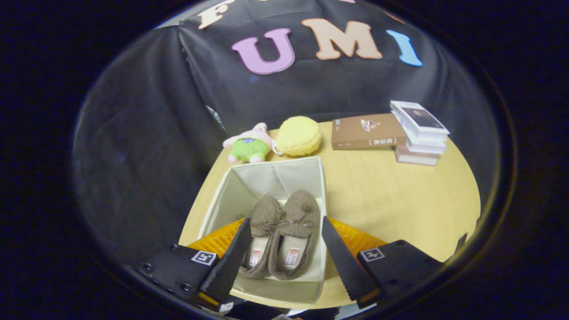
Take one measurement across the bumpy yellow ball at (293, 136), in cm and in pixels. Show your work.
Physical size ≈ 14.9 cm
Edges: (277, 136), (321, 136)
Size in pixels = 321 - 277 = 44 px
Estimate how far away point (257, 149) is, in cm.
49.8
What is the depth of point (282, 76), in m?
0.633
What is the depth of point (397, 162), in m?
0.384
